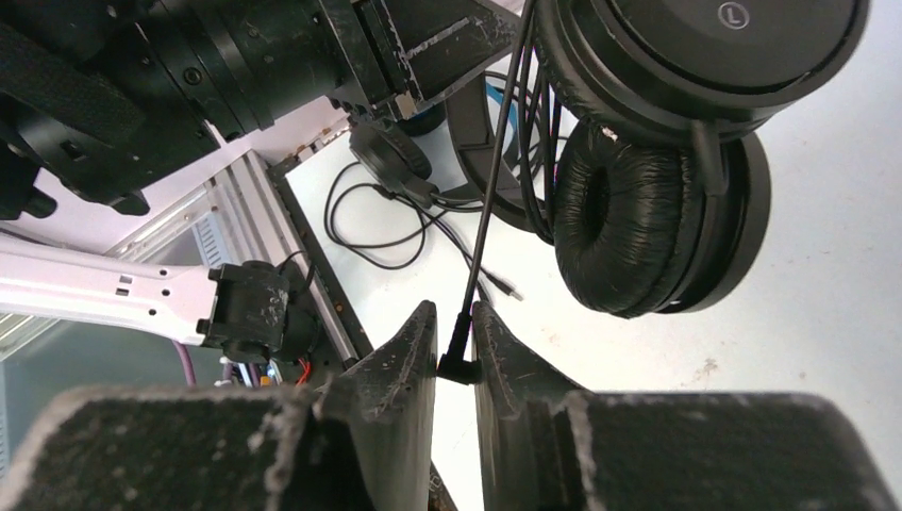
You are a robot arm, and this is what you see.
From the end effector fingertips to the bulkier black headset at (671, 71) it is 9.3 cm.
